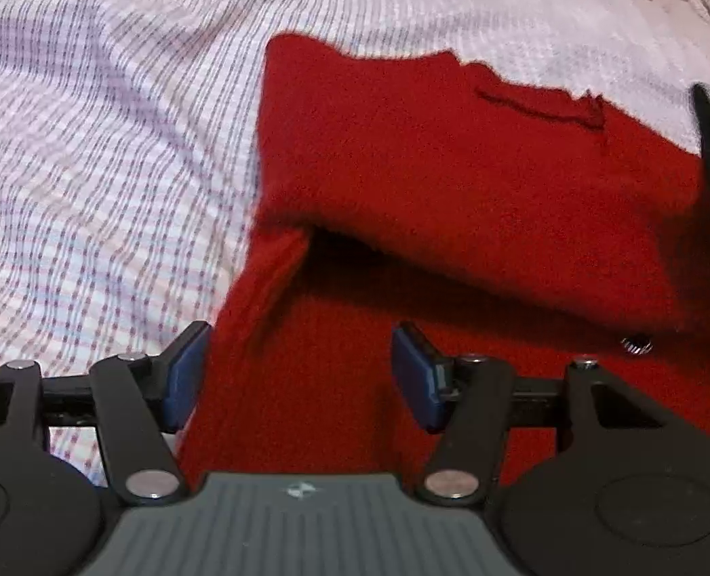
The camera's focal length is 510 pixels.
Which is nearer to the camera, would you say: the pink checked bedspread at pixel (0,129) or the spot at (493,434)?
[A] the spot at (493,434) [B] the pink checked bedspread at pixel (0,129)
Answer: [A]
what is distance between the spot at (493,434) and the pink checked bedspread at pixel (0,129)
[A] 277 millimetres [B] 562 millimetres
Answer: [A]
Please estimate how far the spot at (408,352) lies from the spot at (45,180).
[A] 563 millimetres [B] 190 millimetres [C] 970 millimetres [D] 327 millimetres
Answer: [B]
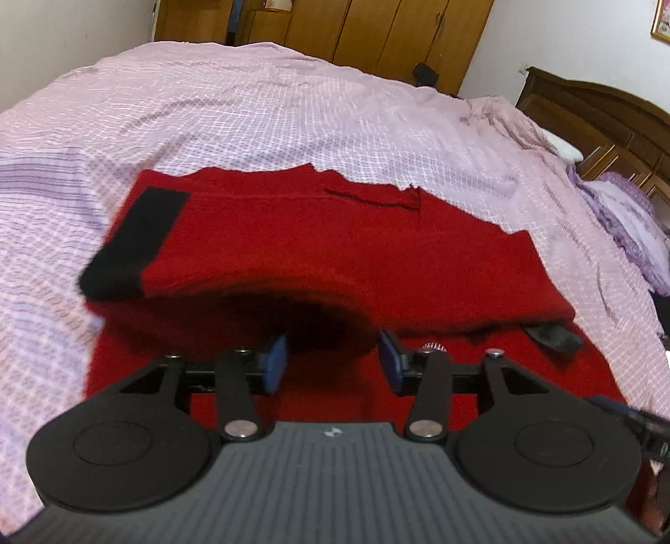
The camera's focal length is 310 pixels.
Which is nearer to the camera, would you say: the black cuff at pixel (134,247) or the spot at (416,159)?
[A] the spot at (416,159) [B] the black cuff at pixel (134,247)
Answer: [B]
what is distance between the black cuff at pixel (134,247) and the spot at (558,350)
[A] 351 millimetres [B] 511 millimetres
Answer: [A]
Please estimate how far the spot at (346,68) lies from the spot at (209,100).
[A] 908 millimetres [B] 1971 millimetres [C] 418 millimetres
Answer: [A]
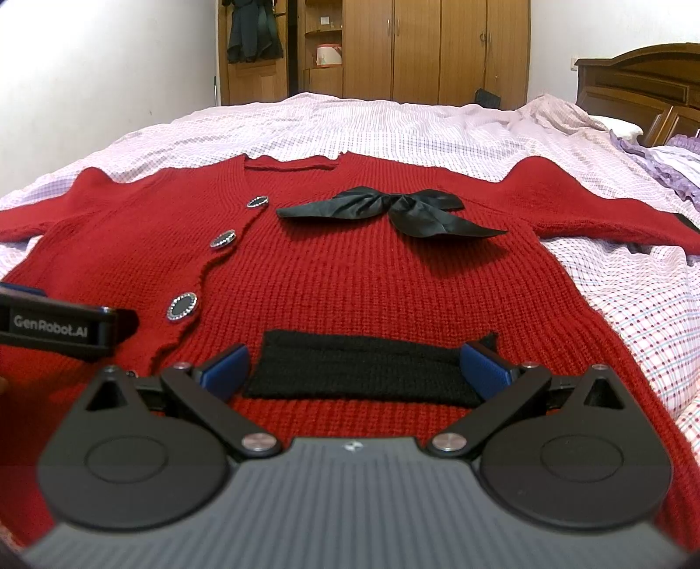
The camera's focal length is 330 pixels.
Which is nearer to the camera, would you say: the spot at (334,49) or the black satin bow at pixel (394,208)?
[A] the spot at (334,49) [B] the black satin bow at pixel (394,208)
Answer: [B]
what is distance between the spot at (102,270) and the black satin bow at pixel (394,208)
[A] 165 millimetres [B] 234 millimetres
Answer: [B]
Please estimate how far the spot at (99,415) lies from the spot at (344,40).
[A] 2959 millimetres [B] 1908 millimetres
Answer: [A]
